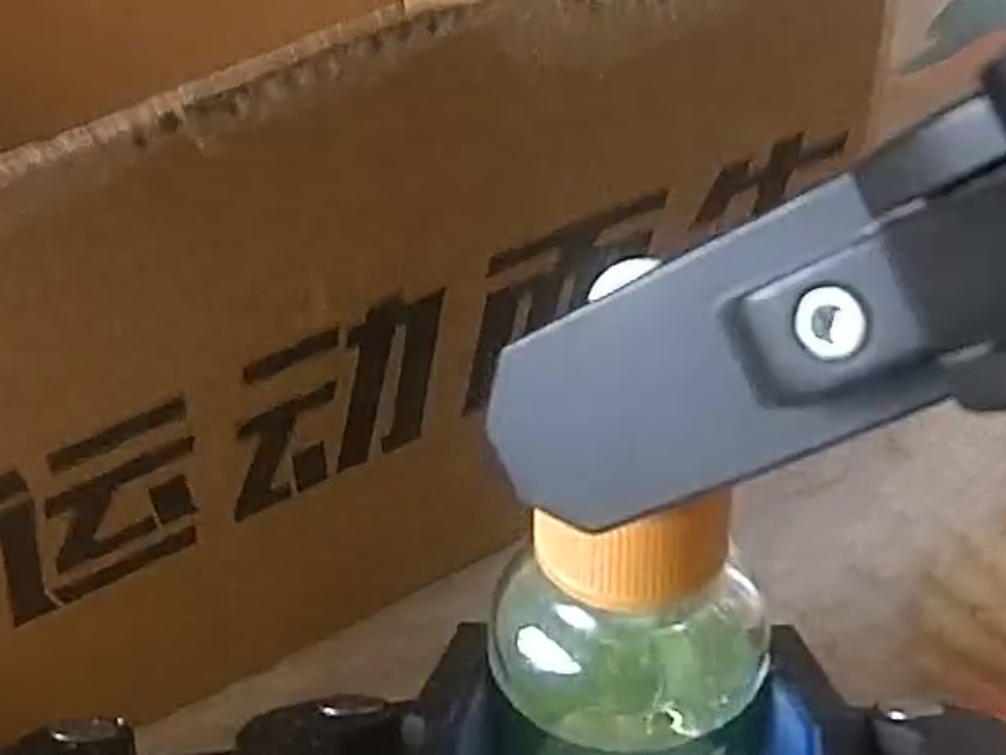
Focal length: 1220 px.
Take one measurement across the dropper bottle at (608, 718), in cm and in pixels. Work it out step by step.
Actual span ≈ 2.8 cm
Opposite edges: (508, 729), (760, 704)
Span in pixels = sqrt((760 - 508)^2 + (729 - 704)^2) = 253 px
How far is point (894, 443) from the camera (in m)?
0.255
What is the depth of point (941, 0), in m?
0.418
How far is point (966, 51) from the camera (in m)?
0.388
